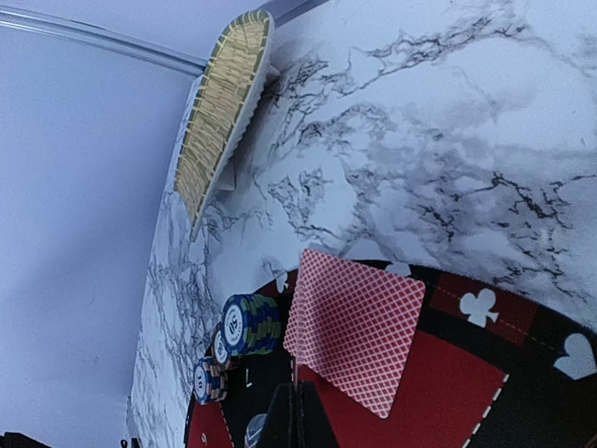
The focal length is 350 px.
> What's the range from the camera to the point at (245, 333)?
Roughly 20cm
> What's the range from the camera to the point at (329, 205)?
Roughly 20cm
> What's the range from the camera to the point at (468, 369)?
Roughly 11cm
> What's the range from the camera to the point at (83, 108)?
Roughly 52cm
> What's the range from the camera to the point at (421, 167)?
Roughly 15cm
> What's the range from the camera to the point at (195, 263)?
Roughly 37cm
